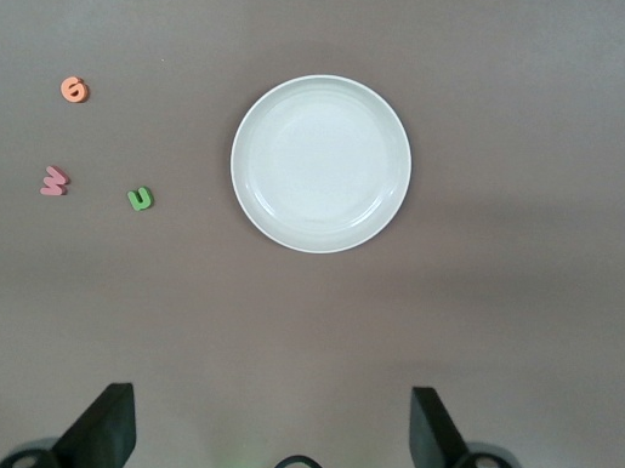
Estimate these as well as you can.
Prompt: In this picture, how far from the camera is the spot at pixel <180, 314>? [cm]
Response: The range from the camera to the spot at pixel <180, 314> is 59.9 centimetres.

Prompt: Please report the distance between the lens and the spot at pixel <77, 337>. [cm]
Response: The spot at pixel <77, 337> sits 61.1 centimetres from the camera.

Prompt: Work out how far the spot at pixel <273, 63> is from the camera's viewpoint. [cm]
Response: From the lens, the spot at pixel <273, 63> is about 50.6 centimetres away.

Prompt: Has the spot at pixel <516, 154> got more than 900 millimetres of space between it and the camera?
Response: No

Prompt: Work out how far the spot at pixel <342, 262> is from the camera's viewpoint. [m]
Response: The z-distance from the camera to the spot at pixel <342, 262> is 0.575 metres.

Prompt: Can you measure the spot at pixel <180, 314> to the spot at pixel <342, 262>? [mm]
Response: distance from the spot at pixel <180, 314> to the spot at pixel <342, 262> is roughly 218 millimetres

